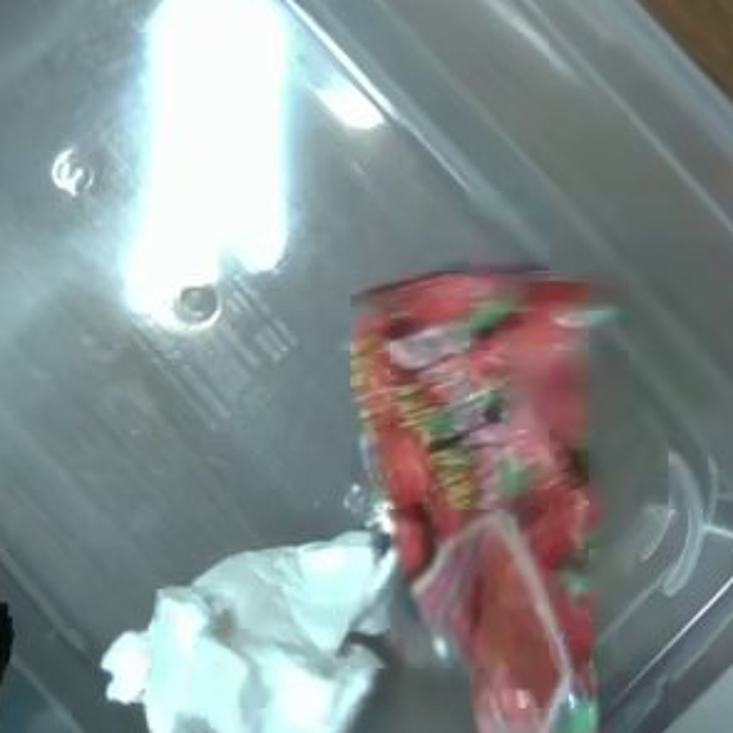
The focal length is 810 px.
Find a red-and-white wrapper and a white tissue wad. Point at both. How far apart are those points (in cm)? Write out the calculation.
Red-and-white wrapper: at (478, 498), depth ≈ 18.3 cm
White tissue wad: at (254, 657), depth ≈ 17.6 cm
Offset in the image plane ≈ 6.0 cm
Depth offset = 18.3 - 17.6 = 0.7 cm
Distance = √(offset in the image plane² + depth offset²) = √(6.0² + 0.7²) = 6.0 cm
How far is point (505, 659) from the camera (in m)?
0.19
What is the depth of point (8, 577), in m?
0.22
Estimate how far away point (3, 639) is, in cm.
9.8
